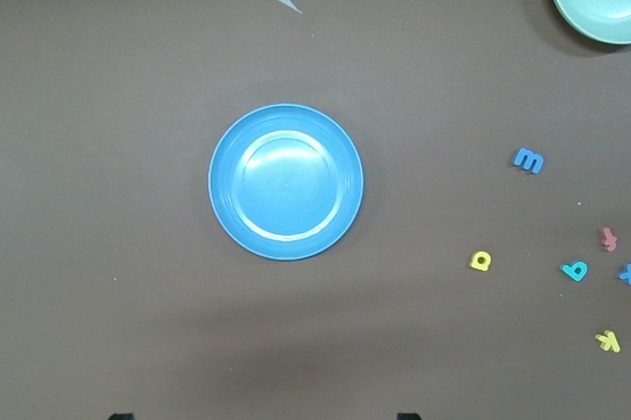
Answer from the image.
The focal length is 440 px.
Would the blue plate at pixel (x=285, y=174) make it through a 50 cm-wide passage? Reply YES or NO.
YES
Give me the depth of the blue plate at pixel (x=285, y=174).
58.3 cm
